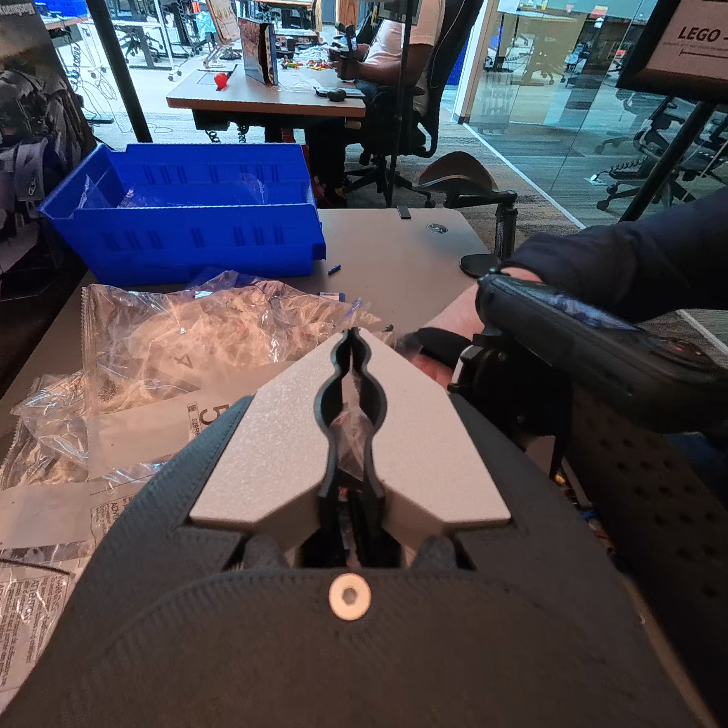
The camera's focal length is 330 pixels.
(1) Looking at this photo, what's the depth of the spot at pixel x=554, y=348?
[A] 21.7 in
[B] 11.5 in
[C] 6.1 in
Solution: [C] 6.1 in
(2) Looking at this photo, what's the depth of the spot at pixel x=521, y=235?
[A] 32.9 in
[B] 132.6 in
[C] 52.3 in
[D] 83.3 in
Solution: [D] 83.3 in
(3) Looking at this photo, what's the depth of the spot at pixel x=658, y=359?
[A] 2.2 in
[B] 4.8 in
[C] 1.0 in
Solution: [B] 4.8 in
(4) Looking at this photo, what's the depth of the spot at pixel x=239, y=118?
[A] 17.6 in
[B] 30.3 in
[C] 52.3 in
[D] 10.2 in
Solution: [C] 52.3 in
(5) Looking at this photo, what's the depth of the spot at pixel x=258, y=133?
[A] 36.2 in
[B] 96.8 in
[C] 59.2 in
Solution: [B] 96.8 in
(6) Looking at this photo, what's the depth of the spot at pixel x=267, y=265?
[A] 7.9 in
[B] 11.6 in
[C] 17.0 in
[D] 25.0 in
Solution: [C] 17.0 in
